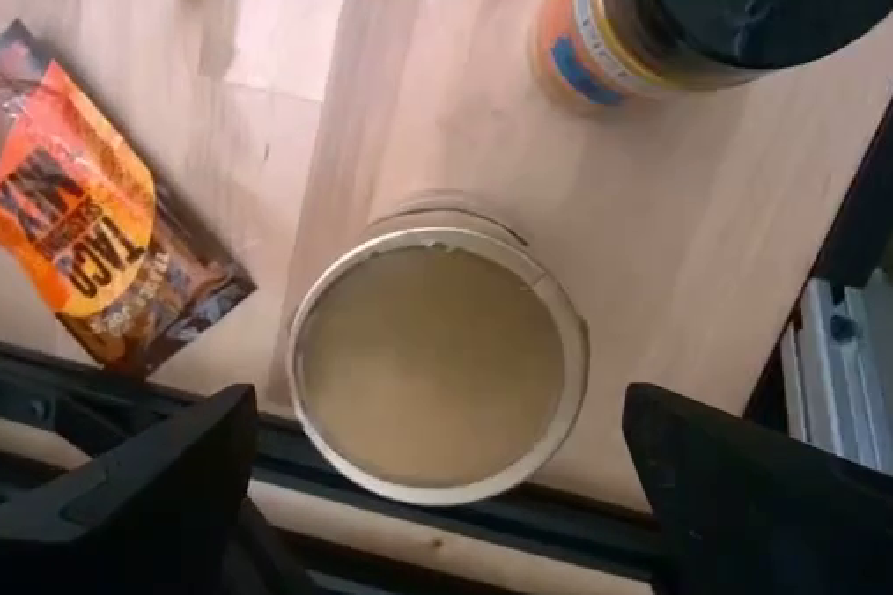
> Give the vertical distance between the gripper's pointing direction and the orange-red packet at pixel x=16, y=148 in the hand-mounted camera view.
4.1 centimeters up
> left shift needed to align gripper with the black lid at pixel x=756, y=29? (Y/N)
N
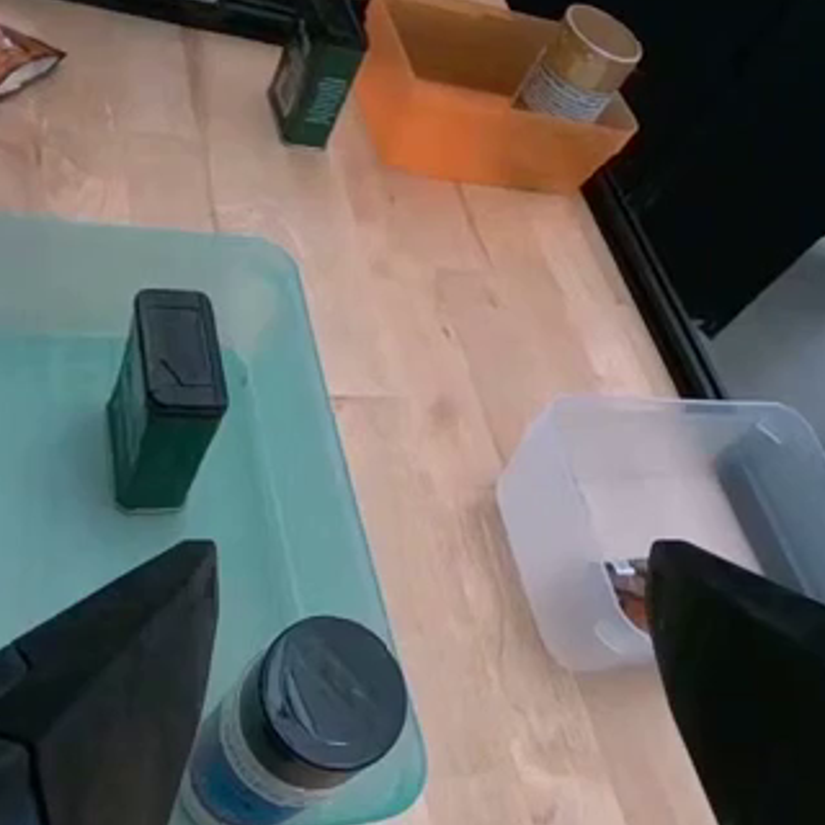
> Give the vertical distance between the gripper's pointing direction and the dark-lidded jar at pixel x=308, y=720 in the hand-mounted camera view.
9.8 centimeters down
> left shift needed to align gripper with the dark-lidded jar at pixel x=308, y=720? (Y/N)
Y
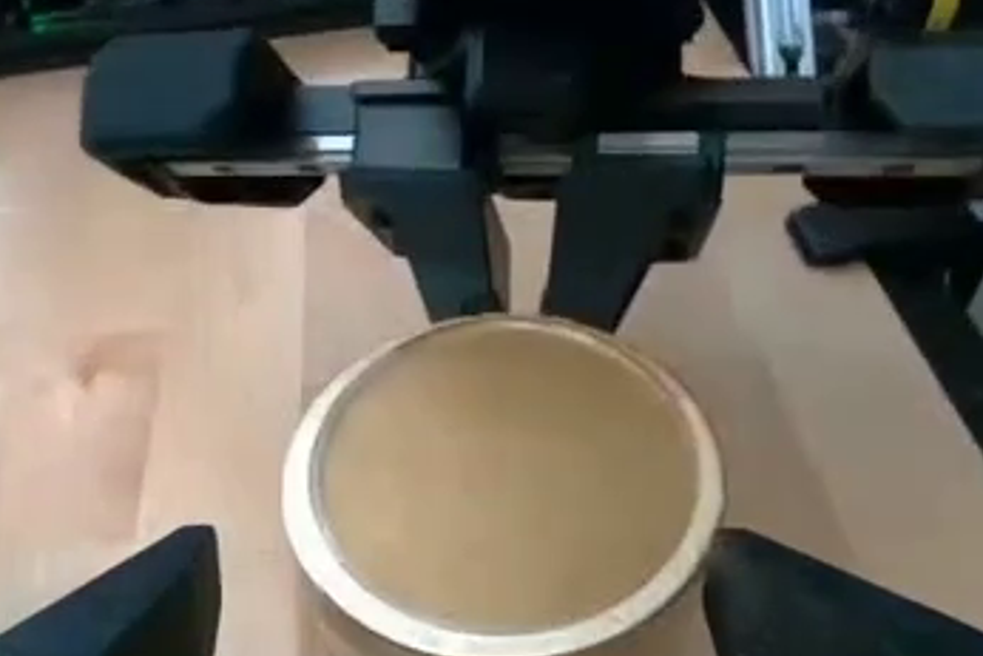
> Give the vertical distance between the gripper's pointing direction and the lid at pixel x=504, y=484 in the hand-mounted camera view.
0.7 centimeters up
